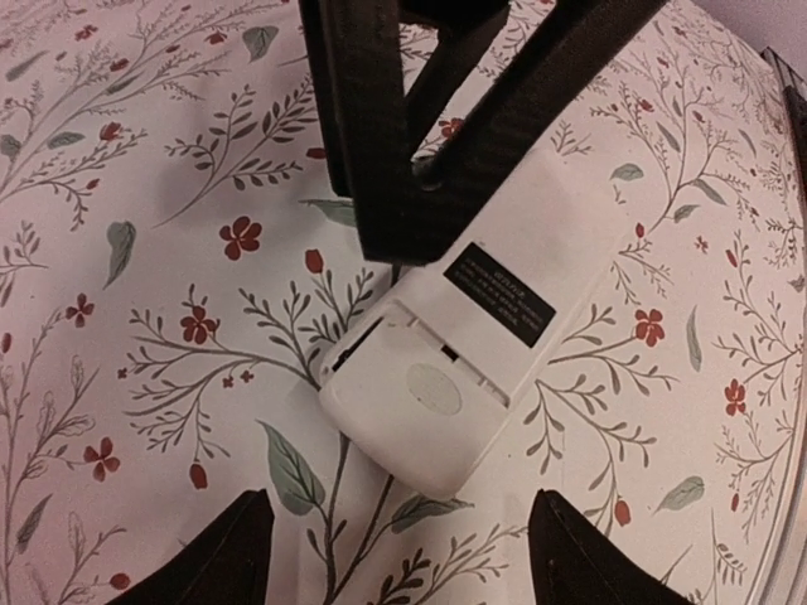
Along its longest axis, the small dark label seen at (483,280) measures four centimetres.
